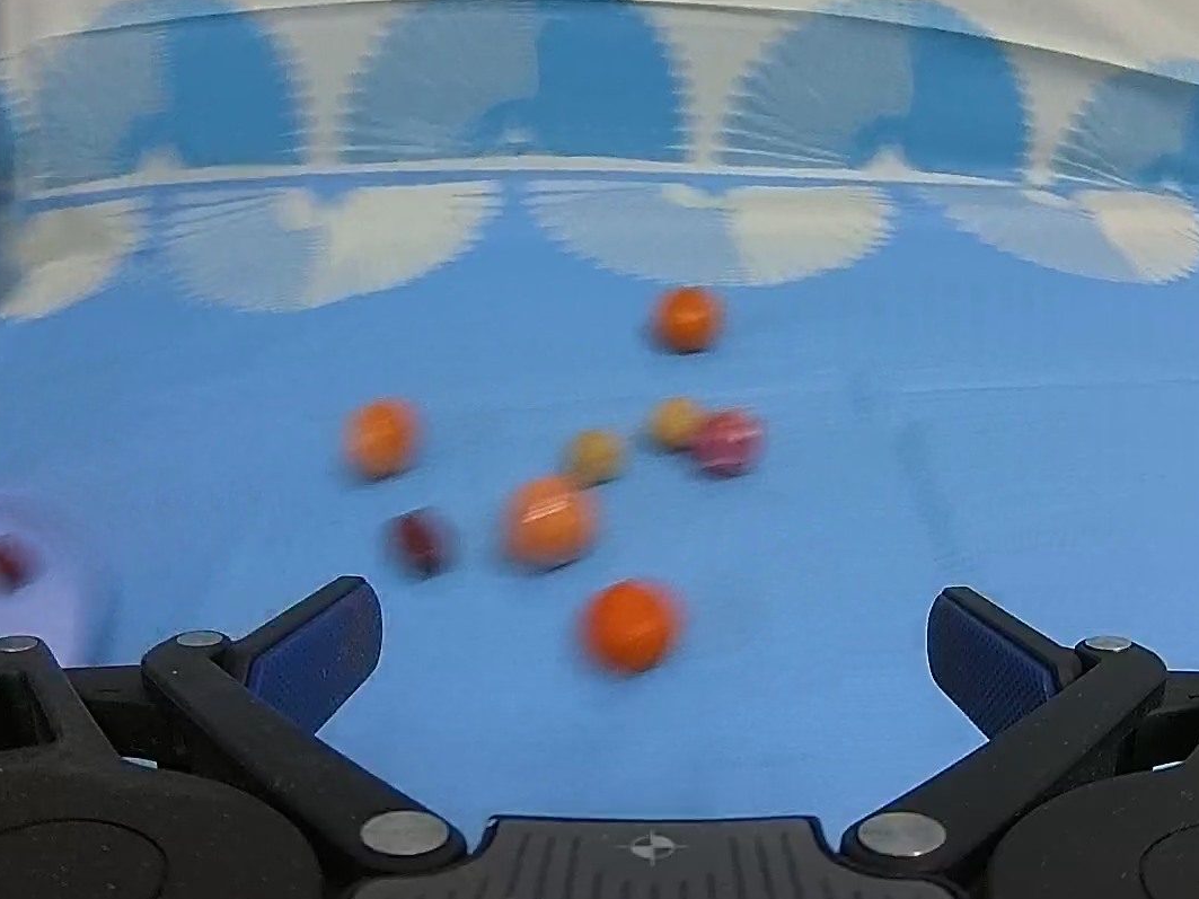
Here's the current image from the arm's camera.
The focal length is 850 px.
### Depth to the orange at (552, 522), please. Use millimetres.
350

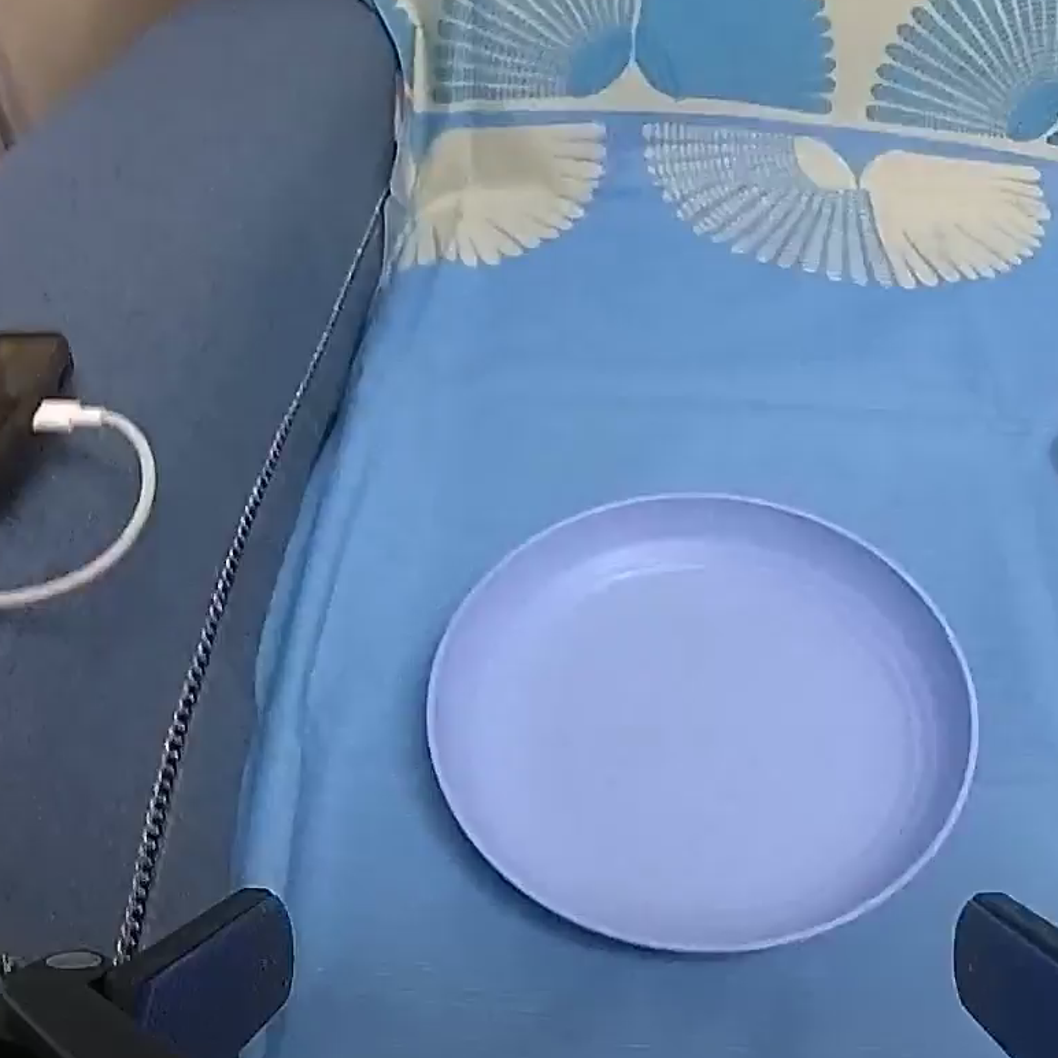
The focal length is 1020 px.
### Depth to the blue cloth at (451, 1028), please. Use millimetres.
316

